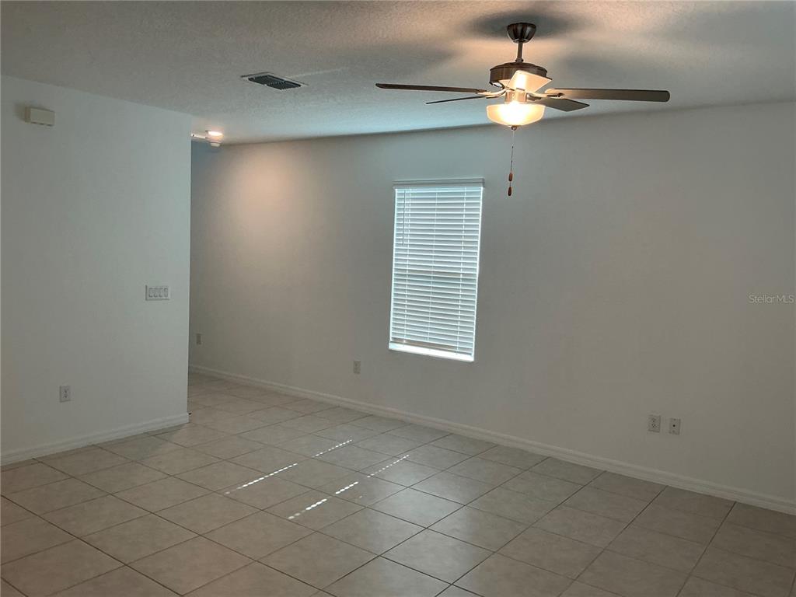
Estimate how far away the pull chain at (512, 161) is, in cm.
298.0
